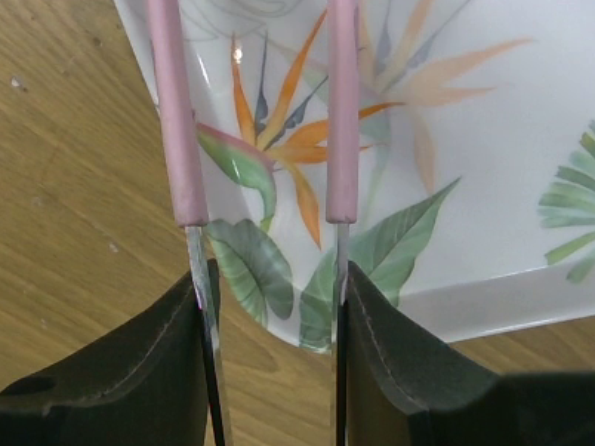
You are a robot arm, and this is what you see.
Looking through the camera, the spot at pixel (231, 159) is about 18.7 cm away.
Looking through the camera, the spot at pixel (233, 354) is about 23.5 cm away.
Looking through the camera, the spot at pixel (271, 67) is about 17.3 cm away.
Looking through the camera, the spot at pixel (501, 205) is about 19.3 cm away.
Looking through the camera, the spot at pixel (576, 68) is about 16.9 cm away.
